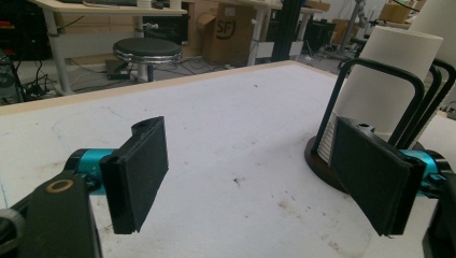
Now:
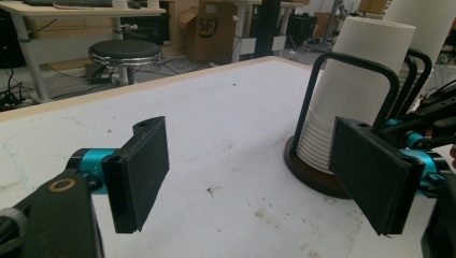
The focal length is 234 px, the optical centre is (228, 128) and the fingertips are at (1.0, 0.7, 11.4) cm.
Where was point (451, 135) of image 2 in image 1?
out of view
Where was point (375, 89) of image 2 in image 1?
[400, 95]
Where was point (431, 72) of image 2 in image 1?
[455, 82]
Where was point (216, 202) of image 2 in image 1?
[243, 191]
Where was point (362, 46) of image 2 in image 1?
[390, 54]
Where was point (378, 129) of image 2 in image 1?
[399, 131]
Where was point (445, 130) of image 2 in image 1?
out of view
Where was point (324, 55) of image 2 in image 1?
[352, 60]
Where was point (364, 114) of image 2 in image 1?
[387, 118]
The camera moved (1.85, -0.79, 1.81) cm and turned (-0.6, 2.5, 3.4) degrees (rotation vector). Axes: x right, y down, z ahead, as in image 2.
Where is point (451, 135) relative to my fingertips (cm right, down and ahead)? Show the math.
In image 1: out of view, so can't triangulate
Depth by eye ~ 19.9 cm
Right of the camera = (x - centre x) * depth / focal length = (451 - 228) * 19.9 / 234 = 19.0 cm
Down from the camera = (y - centre y) * depth / focal length = (135 - 128) * 19.9 / 234 = 0.6 cm
From the fingertips = (right, down, depth) - fingertips = (19.0, 0.6, 19.9) - (1.0, 0.7, 11.4) = (18.0, -0.1, 8.5) cm
Between the fingers? no
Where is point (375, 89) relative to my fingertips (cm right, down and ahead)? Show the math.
In image 1: (400, 95)
Lens distortion: small
Corrected for the turn = (400, 95) rotated by (0.6, -2.5, -3.4) degrees = (383, 84)
Disparity in x = 383 - 375 = 8 px, too small to triangulate
Depth by eye ~ 19.7 cm
Right of the camera = (x - centre x) * depth / focal length = (375 - 228) * 19.7 / 234 = 12.4 cm
Down from the camera = (y - centre y) * depth / focal length = (89 - 128) * 19.7 / 234 = -3.3 cm
From the fingertips = (right, down, depth) - fingertips = (12.4, -3.3, 19.7) - (1.0, 0.7, 11.4) = (11.4, -4.0, 8.3) cm
Between the fingers? no
